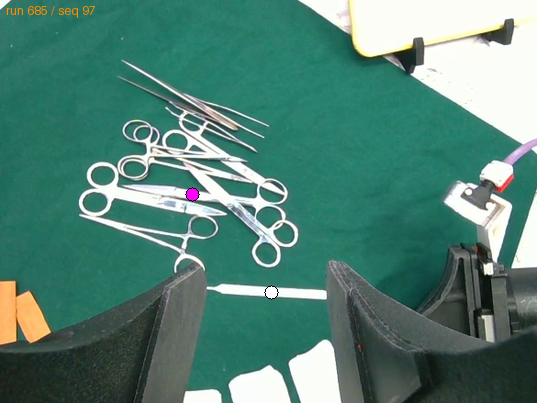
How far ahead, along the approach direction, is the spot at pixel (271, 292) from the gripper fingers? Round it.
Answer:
Approx. 0.09 m.
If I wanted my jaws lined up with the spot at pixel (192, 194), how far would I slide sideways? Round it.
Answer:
0.08 m left.
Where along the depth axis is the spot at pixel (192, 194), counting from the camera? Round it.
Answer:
Approx. 0.35 m.
